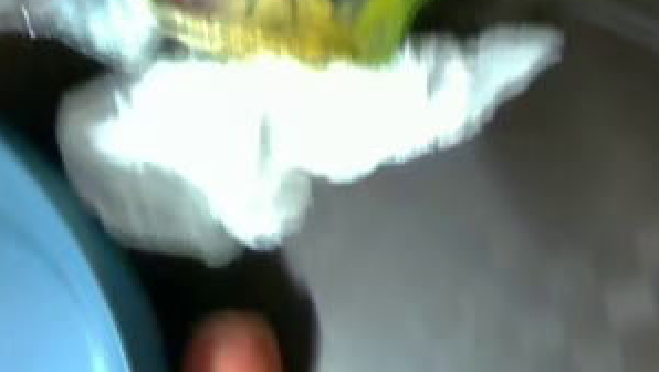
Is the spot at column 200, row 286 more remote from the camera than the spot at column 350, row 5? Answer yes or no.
yes
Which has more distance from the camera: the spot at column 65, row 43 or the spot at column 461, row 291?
spot at column 65, row 43
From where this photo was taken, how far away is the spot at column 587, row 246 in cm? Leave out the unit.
18.4
